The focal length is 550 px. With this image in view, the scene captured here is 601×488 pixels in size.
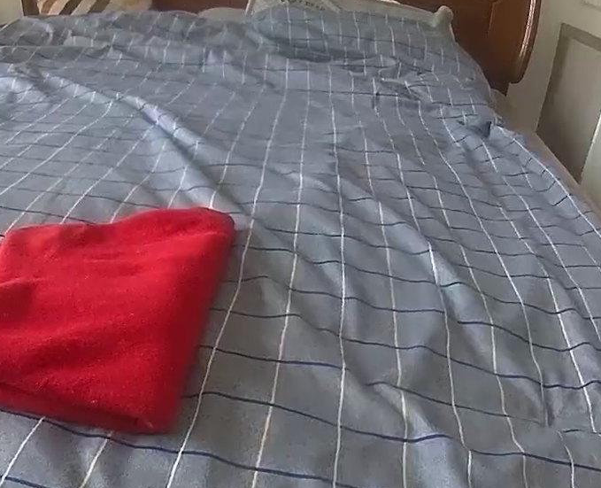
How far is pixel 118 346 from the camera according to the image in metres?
0.33

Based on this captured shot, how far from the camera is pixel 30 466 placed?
0.903 ft

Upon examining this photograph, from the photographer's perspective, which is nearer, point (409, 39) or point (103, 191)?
point (103, 191)

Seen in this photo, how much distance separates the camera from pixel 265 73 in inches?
46.93

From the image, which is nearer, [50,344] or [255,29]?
[50,344]

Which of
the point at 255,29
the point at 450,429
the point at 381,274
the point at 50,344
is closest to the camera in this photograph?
the point at 50,344

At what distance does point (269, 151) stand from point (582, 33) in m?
1.64

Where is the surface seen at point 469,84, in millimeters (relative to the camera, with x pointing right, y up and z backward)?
(445, 421, -1326)

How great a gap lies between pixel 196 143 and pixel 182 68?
508 mm

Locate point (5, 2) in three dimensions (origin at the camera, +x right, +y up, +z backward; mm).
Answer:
(-1104, 1058, -1839)

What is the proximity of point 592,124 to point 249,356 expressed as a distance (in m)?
1.65

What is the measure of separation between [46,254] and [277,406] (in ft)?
0.77

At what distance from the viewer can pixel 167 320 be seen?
364 mm

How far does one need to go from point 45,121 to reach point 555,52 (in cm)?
182.8

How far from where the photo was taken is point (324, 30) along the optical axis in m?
1.46

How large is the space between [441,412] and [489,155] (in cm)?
66.9

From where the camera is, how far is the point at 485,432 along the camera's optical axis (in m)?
0.37

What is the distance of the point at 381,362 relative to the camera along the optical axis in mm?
418

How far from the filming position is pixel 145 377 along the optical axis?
0.32 metres

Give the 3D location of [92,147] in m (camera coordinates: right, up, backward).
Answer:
(-0.281, 0.143, -0.716)

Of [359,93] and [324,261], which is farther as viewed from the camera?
[359,93]

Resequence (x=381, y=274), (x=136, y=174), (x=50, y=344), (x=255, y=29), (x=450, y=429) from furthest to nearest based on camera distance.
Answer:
(x=255, y=29) > (x=136, y=174) > (x=381, y=274) > (x=450, y=429) > (x=50, y=344)

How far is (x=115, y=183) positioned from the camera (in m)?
0.62
